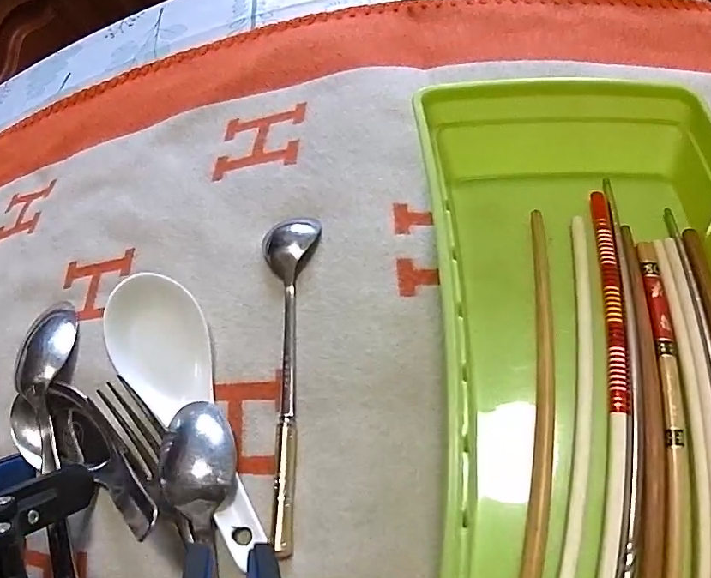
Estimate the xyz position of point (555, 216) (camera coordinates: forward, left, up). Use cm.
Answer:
(19.6, -7.9, 3.1)

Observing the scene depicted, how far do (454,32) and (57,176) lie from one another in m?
0.258

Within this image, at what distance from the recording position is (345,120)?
0.248 meters

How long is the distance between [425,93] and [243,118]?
0.402 ft

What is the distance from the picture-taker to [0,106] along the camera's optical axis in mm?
422

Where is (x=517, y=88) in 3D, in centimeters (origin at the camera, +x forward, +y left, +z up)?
(17.8, -6.2, 7.5)

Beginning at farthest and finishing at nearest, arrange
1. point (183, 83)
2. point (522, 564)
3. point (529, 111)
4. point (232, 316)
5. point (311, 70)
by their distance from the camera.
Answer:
point (183, 83)
point (311, 70)
point (232, 316)
point (529, 111)
point (522, 564)

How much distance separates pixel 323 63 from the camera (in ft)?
0.911

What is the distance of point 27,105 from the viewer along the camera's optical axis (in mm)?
394

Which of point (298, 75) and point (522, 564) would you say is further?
point (298, 75)

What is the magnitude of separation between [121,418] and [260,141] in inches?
6.07

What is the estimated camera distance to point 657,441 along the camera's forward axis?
14.2 cm

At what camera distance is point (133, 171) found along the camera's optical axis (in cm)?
27.4

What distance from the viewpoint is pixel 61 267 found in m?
0.252

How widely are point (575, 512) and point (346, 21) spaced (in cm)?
28.5

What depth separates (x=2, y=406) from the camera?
0.215m

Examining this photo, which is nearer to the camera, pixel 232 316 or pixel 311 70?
pixel 232 316
